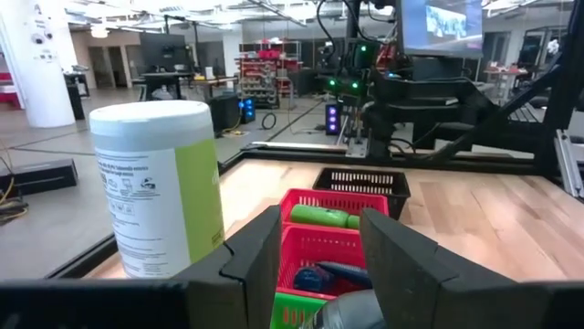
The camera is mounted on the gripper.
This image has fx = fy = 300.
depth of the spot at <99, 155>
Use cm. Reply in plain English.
The range from the camera to the spot at <99, 155> is 25.8 cm.
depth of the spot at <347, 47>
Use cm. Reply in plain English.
The range from the camera to the spot at <347, 47> is 65.6 cm.
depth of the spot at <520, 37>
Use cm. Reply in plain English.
The range from the camera to the spot at <520, 37> is 350.3 cm.
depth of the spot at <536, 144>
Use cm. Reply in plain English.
The range from the camera to the spot at <536, 144> is 65.2 cm.
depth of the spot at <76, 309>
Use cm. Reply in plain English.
The range from the camera to the spot at <76, 309> is 3.6 cm.
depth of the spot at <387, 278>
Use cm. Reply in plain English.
The range from the camera to the spot at <387, 278> is 8.3 cm.
